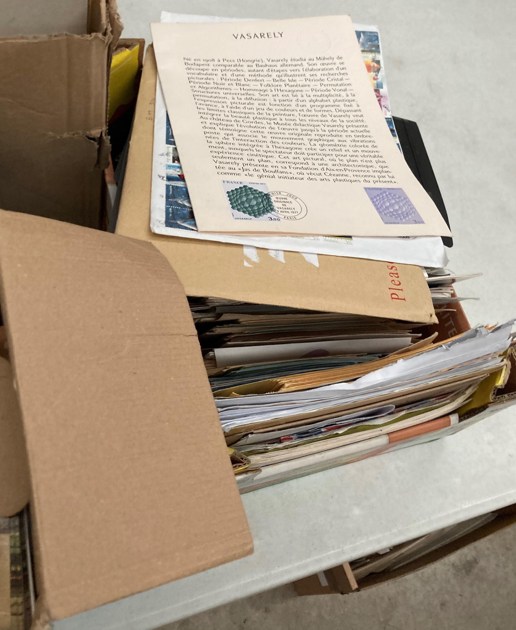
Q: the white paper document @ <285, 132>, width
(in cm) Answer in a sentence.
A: The white paper document @ <285, 132> has a width of 21.1 centimeters.
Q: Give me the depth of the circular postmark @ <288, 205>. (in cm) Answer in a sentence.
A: From the viewpoint of this photo, the circular postmark @ <288, 205> is 58.6 centimeters away.
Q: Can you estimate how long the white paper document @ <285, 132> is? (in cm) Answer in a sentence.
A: From one end to the other, the white paper document @ <285, 132> is roughly 31.6 centimeters.
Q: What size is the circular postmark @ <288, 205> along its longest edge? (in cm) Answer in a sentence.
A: The maximum extent of the circular postmark @ <288, 205> is roughly 3.5 centimeters.
